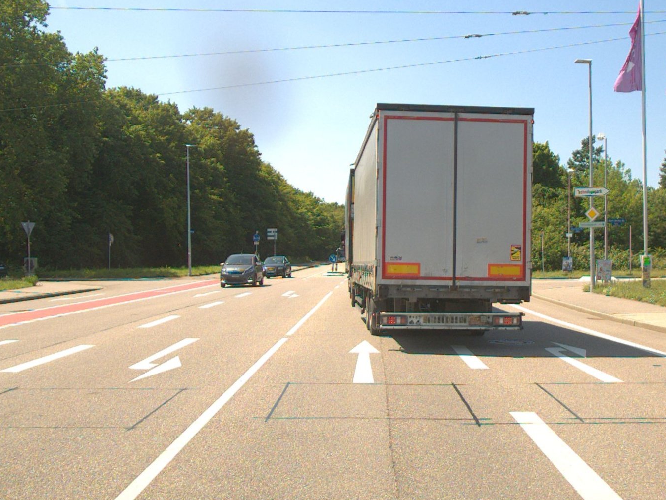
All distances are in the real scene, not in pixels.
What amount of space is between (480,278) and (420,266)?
95 cm

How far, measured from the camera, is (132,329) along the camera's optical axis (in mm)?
15998

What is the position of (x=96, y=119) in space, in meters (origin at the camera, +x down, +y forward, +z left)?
(-9.52, 62.86, 18.14)

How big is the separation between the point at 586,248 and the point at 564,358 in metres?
51.4

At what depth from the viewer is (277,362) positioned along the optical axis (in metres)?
11.3

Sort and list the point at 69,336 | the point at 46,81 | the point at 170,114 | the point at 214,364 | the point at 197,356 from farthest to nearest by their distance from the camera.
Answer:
the point at 170,114, the point at 46,81, the point at 69,336, the point at 197,356, the point at 214,364

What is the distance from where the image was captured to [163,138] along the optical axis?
77.2 metres

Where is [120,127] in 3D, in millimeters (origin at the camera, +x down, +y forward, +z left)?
(-10043, 70486, 18319)

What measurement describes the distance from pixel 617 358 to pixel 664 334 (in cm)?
475

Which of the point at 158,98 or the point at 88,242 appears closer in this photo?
the point at 88,242

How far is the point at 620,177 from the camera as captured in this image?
6247 centimetres

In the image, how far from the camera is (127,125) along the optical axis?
65.3 m

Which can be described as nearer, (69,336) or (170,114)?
(69,336)

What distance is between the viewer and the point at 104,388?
9.19 metres

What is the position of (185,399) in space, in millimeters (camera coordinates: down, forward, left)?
(1489, 8486, 1535)

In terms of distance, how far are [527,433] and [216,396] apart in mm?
3495

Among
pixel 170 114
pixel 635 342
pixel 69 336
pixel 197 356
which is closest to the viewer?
pixel 197 356

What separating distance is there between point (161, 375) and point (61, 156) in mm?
53235

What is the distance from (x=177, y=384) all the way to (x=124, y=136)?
61011 mm

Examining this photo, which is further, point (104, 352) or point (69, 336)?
point (69, 336)

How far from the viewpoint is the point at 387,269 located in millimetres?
12150

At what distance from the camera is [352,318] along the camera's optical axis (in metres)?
19.3

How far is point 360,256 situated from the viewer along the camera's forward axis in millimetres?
17205
